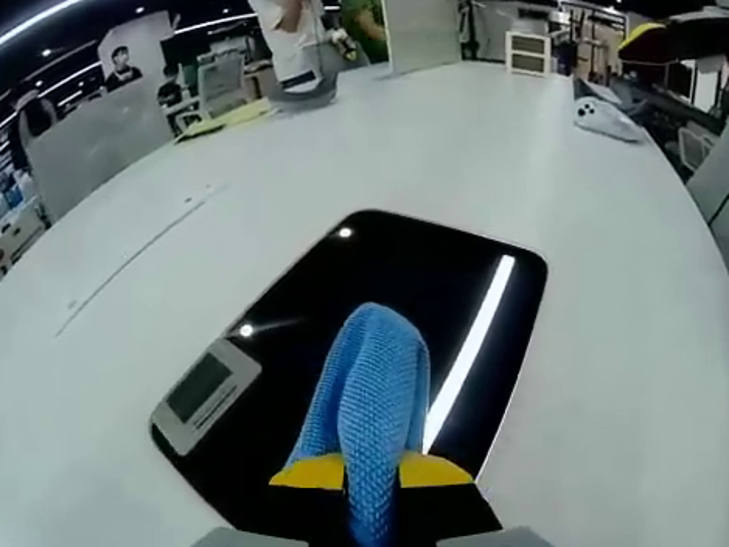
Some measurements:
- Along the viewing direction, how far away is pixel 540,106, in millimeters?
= 571
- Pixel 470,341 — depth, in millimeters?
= 161
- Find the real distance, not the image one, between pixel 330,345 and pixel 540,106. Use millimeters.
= 695
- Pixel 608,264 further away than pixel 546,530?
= yes
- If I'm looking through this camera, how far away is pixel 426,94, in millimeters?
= 670
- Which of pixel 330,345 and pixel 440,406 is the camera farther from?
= pixel 330,345
